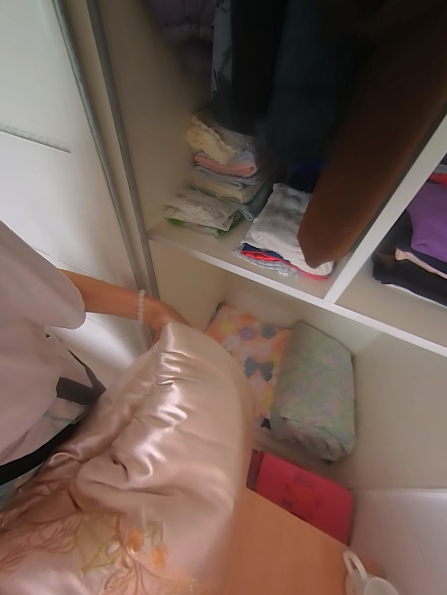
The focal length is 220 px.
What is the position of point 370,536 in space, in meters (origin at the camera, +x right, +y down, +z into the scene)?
(0.452, 0.739, 0.692)

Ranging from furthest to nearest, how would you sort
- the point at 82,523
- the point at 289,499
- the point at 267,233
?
the point at 289,499 → the point at 267,233 → the point at 82,523

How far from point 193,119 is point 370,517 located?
123.0cm

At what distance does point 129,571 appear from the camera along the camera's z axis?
228mm

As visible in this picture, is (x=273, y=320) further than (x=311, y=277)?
Yes

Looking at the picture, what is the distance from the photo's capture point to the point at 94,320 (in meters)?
0.789

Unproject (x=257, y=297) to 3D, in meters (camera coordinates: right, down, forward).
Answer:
(0.192, 0.003, 1.258)

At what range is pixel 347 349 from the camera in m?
1.132

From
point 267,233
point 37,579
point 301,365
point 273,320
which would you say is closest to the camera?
point 37,579

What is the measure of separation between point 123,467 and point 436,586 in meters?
0.878

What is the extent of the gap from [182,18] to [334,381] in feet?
3.592

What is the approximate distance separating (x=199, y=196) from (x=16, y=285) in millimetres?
381

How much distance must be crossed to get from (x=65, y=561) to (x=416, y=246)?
1.892ft

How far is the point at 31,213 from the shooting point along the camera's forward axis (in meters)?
0.487

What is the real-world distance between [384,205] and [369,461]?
0.987 m

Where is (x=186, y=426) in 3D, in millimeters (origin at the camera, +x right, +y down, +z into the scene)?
(-52, 182, 316)

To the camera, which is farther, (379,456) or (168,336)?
(379,456)

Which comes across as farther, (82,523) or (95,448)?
(95,448)

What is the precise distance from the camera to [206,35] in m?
0.288

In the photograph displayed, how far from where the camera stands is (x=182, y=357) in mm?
397

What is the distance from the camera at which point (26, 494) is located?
12.13 inches

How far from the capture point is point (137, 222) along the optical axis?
411mm

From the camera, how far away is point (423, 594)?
56.5 centimetres
